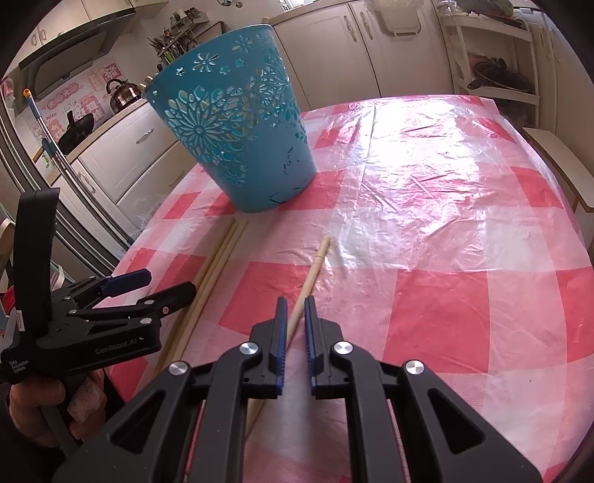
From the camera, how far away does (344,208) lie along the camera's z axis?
17.7 cm

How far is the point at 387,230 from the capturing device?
14.6cm

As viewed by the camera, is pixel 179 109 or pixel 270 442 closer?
pixel 270 442

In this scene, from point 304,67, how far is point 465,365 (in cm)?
121.1

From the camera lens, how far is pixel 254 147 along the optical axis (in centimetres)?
16.7

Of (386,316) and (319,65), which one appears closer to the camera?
(386,316)

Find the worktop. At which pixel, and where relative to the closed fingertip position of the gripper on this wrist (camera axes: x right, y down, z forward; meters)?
(445,297), offset (0.077, -0.011, -0.029)

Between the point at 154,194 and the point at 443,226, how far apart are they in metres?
1.302

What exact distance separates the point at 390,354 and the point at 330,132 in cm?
28.6

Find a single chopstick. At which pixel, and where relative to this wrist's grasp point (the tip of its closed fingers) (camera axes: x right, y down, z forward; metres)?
(316, 268), offset (0.011, -0.024, 0.019)

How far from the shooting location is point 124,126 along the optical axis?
81.2 centimetres

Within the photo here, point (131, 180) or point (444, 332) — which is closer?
point (444, 332)

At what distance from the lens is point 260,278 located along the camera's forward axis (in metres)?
0.163

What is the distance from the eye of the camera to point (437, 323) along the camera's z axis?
0.308 feet

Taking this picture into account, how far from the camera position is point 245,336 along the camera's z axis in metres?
0.134

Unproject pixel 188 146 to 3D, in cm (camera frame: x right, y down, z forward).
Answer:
(-9.4, -8.9, 16.8)

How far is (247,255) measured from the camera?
0.186m

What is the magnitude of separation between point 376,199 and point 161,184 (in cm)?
127.4

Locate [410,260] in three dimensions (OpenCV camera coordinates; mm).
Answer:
(67, 7, 124)
